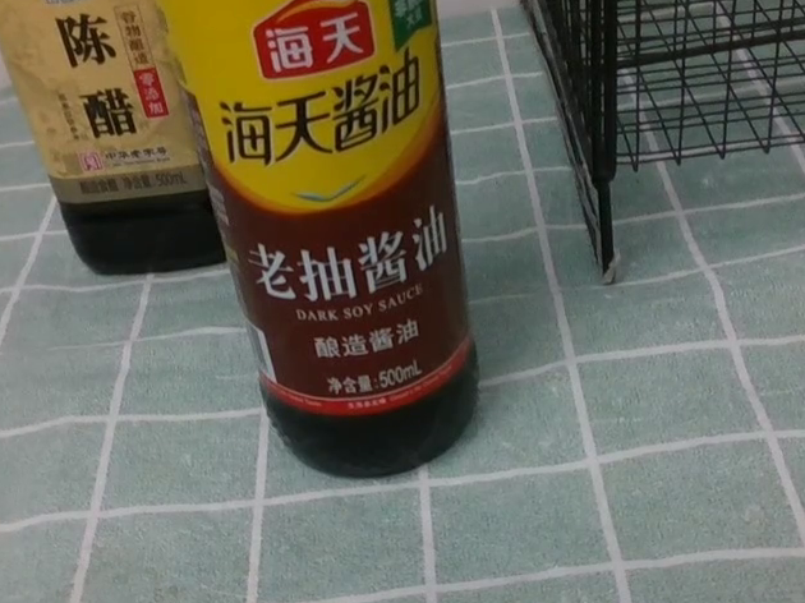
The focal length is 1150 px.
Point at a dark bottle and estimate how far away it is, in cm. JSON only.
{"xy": [308, 61], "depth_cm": 24.6}
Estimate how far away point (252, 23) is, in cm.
24.0
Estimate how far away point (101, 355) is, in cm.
39.2
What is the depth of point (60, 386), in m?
0.381
